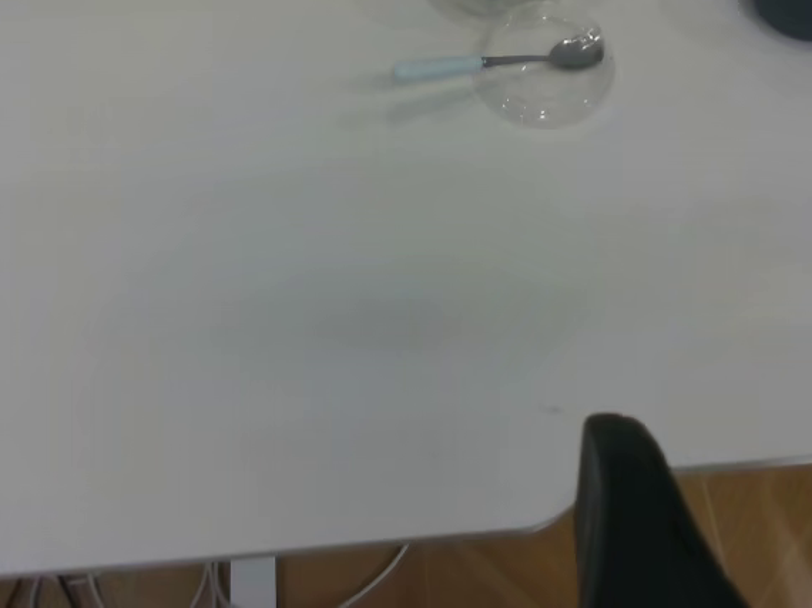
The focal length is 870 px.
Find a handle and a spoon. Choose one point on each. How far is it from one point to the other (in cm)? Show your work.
Handle: at (418, 70), depth ≈ 57.0 cm
Spoon: at (580, 51), depth ≈ 57.2 cm
Difference in the image plane ≈ 10.7 cm
Depth difference = 57.2 − 57.0 = 0.2 cm
Total distance = √(difference in the image plane² + depth difference²) = √(10.7² + 0.2²) = 10.7 cm
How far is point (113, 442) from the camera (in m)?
0.473
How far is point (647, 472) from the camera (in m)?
0.104
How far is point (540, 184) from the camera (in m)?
0.537
